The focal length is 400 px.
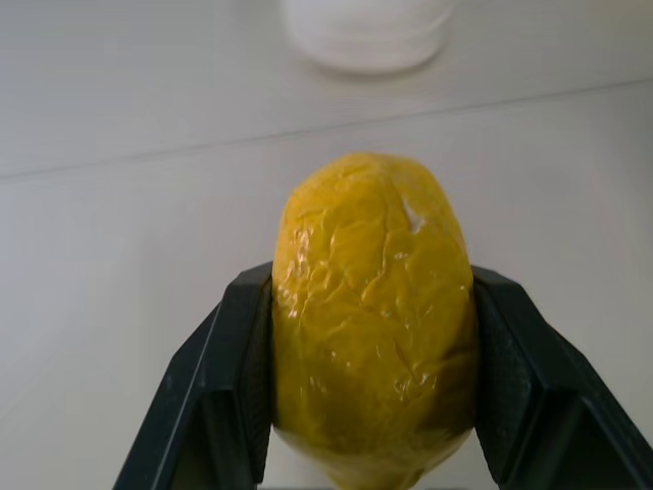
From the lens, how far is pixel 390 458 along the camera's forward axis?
0.225ft

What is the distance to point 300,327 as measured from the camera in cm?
7.0

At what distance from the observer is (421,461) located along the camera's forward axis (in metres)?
0.07

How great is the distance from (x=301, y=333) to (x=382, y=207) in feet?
0.09

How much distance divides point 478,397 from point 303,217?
47 millimetres

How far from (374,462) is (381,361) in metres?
0.02

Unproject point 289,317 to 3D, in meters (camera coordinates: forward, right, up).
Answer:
(0.072, -0.007, -0.013)

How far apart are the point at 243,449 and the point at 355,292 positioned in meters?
0.03

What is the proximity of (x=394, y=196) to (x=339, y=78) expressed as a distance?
177 mm

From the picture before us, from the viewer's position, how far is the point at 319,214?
0.08 meters

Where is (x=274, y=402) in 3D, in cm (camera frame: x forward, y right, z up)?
(7.3, -0.9, -2.8)

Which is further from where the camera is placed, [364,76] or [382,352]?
[364,76]

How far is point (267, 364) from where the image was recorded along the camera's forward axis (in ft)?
0.24

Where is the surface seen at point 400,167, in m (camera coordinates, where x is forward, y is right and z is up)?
(0.082, 0.015, 0.016)

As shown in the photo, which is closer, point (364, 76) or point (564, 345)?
point (564, 345)

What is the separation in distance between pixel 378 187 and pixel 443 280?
0.069 feet

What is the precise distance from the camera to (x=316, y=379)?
68 millimetres

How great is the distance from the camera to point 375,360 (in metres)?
0.07

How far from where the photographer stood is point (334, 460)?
6.9cm

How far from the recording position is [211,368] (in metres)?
0.06

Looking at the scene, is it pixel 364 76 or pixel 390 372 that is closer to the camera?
pixel 390 372
